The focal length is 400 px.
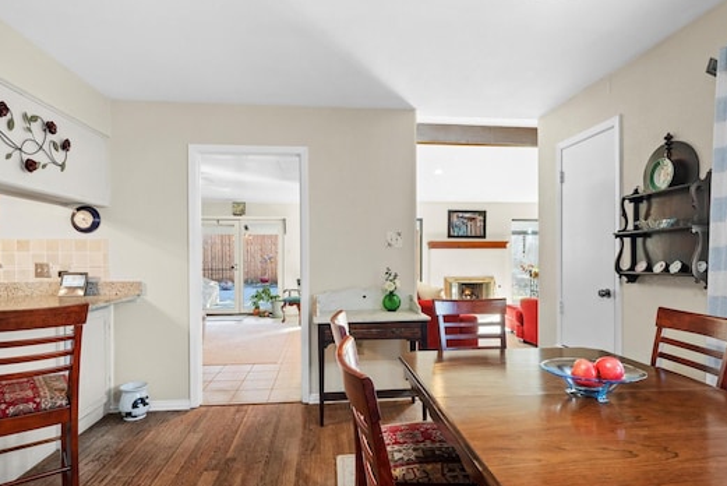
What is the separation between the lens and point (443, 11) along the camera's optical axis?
2150 mm

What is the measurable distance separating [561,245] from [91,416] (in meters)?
3.90

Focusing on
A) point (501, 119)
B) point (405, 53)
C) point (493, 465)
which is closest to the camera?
point (493, 465)

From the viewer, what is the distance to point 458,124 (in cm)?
469

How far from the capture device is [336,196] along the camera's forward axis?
135 inches

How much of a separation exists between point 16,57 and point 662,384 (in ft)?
11.7

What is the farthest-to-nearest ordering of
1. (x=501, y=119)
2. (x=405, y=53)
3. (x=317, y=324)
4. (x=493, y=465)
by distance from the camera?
(x=501, y=119) → (x=317, y=324) → (x=405, y=53) → (x=493, y=465)

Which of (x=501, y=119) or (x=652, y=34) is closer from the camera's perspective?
(x=652, y=34)

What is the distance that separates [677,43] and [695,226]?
108 cm

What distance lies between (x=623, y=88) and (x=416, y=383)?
8.27 ft

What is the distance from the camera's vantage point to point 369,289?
11.2ft

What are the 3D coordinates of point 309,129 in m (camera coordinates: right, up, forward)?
(-0.46, 0.96, 3.45)

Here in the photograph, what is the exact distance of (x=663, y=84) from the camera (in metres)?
2.39

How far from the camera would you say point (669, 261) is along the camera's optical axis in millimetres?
2332

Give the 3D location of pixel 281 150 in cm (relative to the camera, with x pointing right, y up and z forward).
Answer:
(-69, 78, 342)

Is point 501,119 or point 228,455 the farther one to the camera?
point 501,119

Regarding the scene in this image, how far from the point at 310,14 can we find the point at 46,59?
5.85ft

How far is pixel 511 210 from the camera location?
840 cm

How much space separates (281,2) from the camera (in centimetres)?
208

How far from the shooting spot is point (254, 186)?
703cm

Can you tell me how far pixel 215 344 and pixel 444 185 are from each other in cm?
485

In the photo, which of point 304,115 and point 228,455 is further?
point 304,115

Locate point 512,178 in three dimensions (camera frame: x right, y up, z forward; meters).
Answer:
(2.76, 1.19, 7.41)
